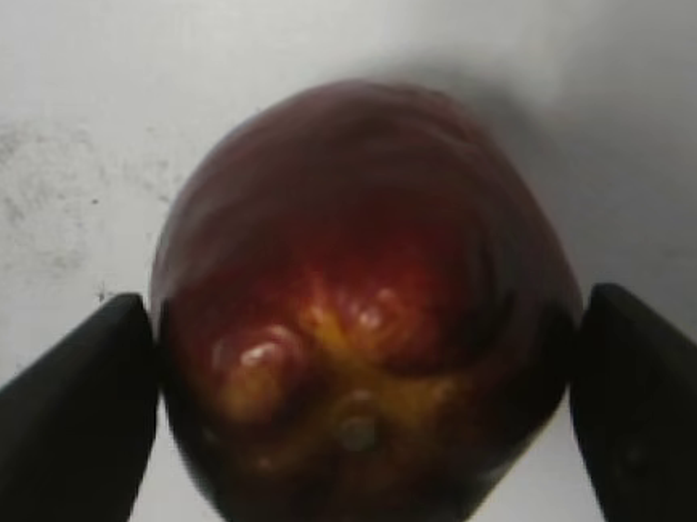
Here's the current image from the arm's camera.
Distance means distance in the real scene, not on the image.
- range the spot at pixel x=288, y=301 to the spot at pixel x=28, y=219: 105 mm.
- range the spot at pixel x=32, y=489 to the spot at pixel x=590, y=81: 122 mm.
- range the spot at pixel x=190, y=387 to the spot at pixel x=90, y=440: 13 mm.
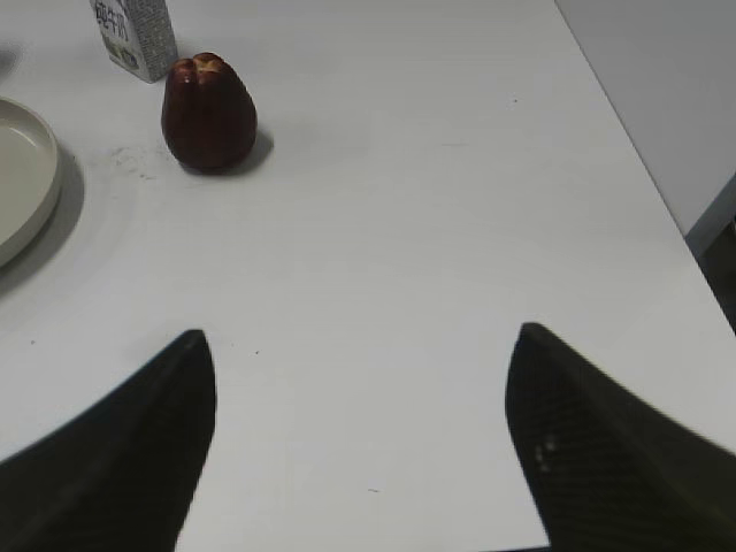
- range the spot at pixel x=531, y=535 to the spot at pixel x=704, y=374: 155 mm.
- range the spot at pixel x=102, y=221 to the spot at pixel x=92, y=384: 135 mm.
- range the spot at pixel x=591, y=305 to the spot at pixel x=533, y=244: 61 mm.
